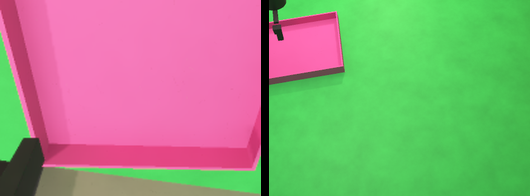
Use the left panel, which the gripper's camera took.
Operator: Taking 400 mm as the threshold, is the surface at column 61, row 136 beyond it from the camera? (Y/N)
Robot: N
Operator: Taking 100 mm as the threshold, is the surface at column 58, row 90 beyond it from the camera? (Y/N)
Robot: Y
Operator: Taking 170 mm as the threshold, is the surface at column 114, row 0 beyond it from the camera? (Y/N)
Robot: Y
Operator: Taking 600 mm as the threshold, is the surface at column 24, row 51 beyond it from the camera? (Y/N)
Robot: N
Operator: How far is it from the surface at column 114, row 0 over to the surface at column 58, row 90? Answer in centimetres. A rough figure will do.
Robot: ~10 cm
